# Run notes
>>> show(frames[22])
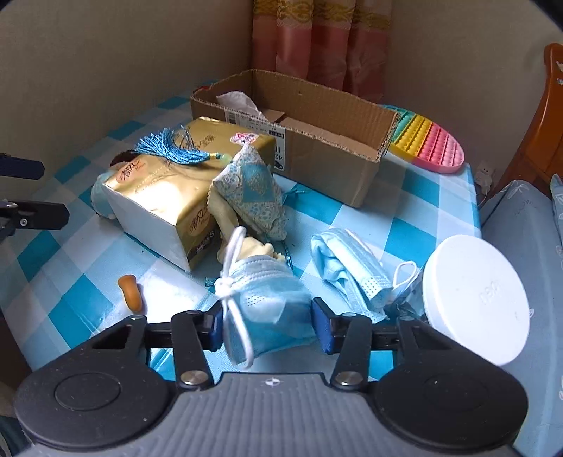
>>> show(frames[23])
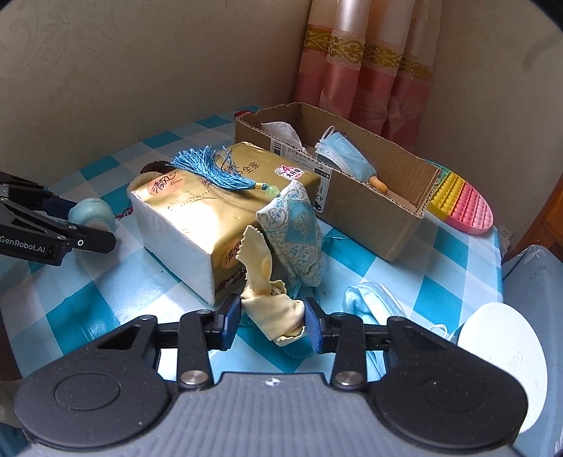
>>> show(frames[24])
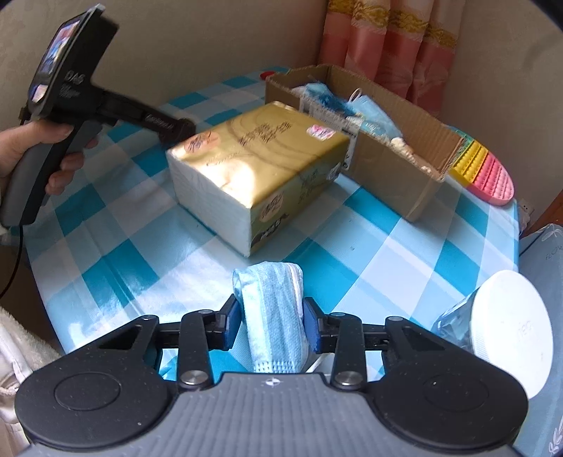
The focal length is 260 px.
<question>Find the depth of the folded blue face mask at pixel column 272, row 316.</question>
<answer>4.7 inches</answer>
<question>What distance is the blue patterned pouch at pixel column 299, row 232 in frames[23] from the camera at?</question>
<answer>7.0 inches</answer>
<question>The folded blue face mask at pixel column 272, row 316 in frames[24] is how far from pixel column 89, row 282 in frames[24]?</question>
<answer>6.5 inches</answer>
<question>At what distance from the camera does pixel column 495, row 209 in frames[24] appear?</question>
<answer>11.3 inches</answer>
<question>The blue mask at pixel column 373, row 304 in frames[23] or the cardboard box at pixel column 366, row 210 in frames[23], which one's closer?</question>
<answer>The blue mask</answer>
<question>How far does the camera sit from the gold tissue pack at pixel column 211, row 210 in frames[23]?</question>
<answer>6.7 inches</answer>
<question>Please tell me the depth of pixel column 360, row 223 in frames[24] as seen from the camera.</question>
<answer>9.4 inches</answer>
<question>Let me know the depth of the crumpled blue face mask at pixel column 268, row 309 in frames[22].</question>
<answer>4.6 inches</answer>
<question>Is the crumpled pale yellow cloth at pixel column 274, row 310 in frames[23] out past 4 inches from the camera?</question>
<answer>Yes</answer>
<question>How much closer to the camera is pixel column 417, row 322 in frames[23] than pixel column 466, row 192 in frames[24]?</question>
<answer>3.9 inches</answer>
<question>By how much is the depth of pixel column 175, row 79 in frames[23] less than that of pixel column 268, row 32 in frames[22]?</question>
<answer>5.1 inches</answer>
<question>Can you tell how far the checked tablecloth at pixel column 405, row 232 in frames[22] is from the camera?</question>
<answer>9.7 inches</answer>
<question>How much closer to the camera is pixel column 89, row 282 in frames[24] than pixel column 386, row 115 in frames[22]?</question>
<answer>4.1 inches</answer>
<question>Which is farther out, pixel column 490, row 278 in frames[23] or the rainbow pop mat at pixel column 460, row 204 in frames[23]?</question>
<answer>The rainbow pop mat at pixel column 460, row 204 in frames[23]</answer>
